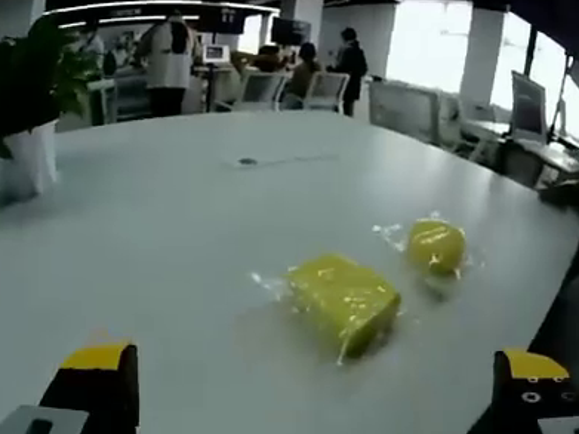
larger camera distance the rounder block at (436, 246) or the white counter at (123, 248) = the rounder block
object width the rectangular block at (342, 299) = 7.7 cm
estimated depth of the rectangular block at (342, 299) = 25.8 cm
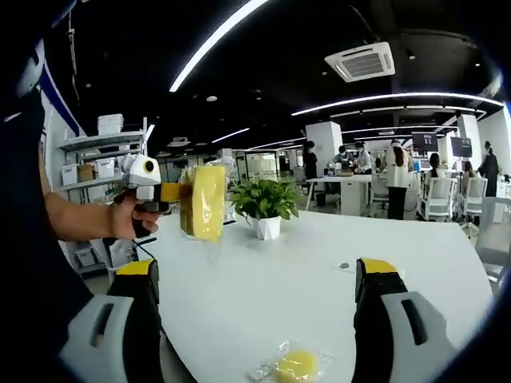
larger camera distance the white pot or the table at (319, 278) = the white pot
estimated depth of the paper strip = 53.3 cm
